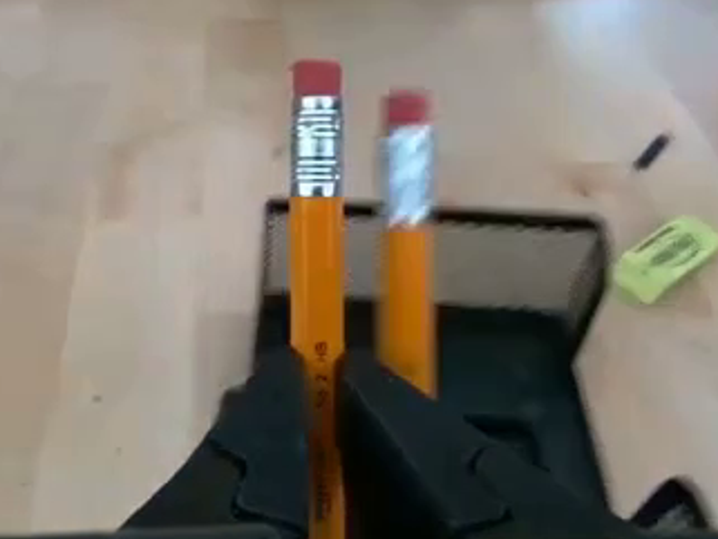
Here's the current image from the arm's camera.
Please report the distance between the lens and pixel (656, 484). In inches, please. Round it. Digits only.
9
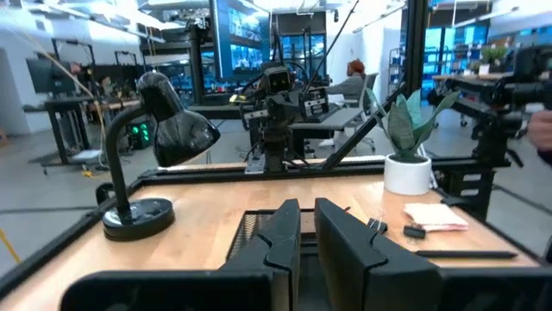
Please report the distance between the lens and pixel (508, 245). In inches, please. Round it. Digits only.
16
